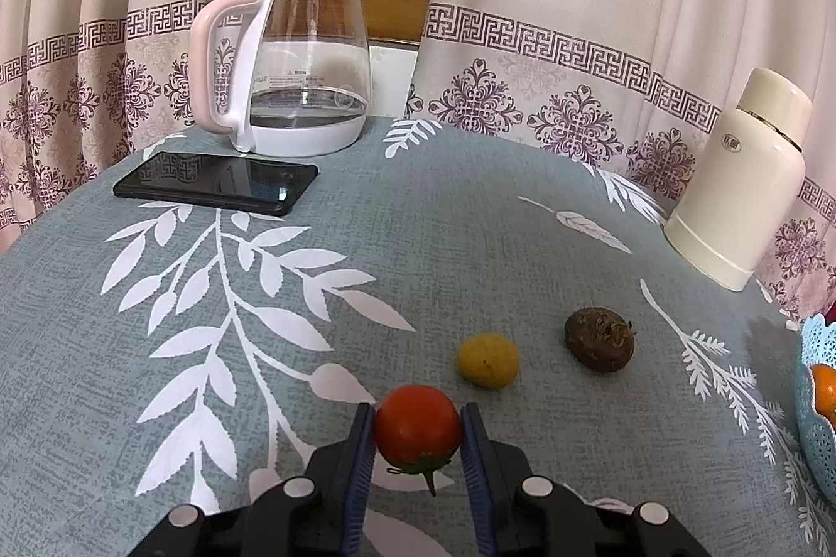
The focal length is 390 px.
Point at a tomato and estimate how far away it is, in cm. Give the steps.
Location: (418, 426)
Endpoints: (377, 410), (455, 453)
Size in pixels = √((455 - 377)² + (453 - 410)²) = 89 px
Actual size ≈ 2.7 cm
Depth = focal length · actual size / size in pixels = 390 · 2.7 / 89 = 11.8 cm
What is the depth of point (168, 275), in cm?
18.5
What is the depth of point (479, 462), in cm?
9.3
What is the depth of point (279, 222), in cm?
23.9
